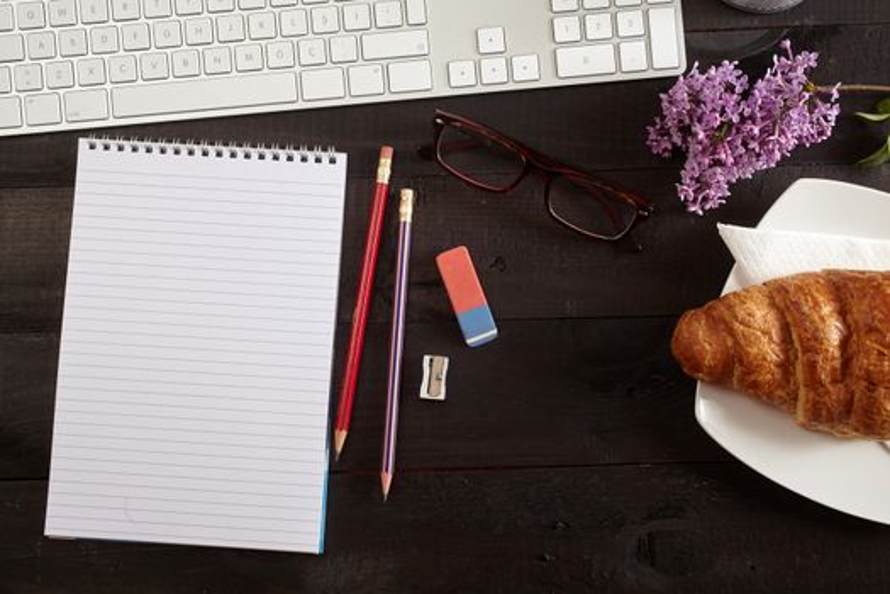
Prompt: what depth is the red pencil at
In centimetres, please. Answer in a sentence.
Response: Its depth is about 70.6 centimetres.

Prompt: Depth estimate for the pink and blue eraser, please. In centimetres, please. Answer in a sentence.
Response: I'd say 70.6 centimetres.

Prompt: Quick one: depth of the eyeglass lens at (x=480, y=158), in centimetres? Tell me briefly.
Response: Roughly 72.0 centimetres from the viewpoint.

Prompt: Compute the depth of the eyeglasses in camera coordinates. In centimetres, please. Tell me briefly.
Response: Close to 71.9 centimetres.

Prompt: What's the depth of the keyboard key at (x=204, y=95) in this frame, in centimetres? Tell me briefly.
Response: Around 69.9 centimetres.

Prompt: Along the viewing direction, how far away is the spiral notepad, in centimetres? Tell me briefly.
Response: Somewhere near 70.3 centimetres.

